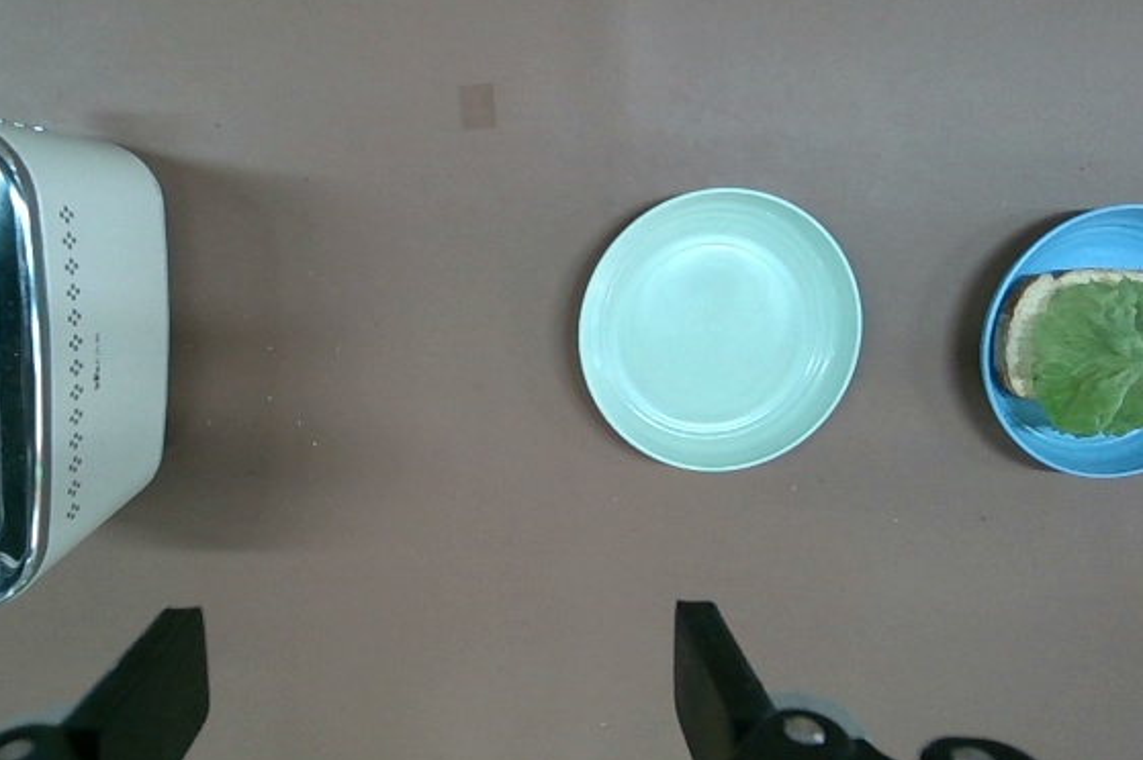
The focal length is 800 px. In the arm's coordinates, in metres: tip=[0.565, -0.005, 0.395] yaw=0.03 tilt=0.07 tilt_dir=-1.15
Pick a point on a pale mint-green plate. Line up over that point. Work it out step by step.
Pale mint-green plate: pixel (722, 303)
Spot straight below the gripper: (466, 326)
Error right in the image ~ 0.181 m
Error up in the image ~ 0.013 m
Image right, in the arm's axes = (cos(yaw), sin(yaw)) = (cos(0.03), sin(0.03)) = (1.000, 0.030)
Image up, in the arm's axes = (-sin(yaw), cos(yaw)) = (-0.030, 1.000)
Move = error right * image right + error up * image up = 0.181 * (1.000, 0.030) + 0.013 * (-0.030, 1.000) = (0.181, 0.018) m
New position = tip + move = (0.565, -0.005) + (0.181, 0.018) = (0.746, 0.013) m
Distance to move = sqrt(0.181**2 + 0.018**2) = 0.182 m
Already lined up (within 0.02 m)? 0.182 >= 0.02, so no
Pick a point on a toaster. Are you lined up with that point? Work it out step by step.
Toaster: pixel (5, 325)
Spot straight below the gripper: (466, 326)
Error right in the image ~ -0.215 m
Error up in the image ~ 0.034 m
Image right, in the arm's axes = (cos(yaw), sin(yaw)) = (cos(0.03), sin(0.03)) = (1.000, 0.030)
Image up, in the arm's axes = (-sin(yaw), cos(yaw)) = (-0.030, 1.000)
Move = error right * image right + error up * image up = -0.215 * (1.000, 0.030) + 0.034 * (-0.030, 1.000) = (-0.216, 0.028) m
New position = tip + move = (0.565, -0.005) + (-0.216, 0.028) = (0.349, 0.023) m
Distance to move = sqrt((-0.216)**2 + 0.028**2) = 0.218 m
Lined up (within 0.02 m)? 0.218 >= 0.02, so no
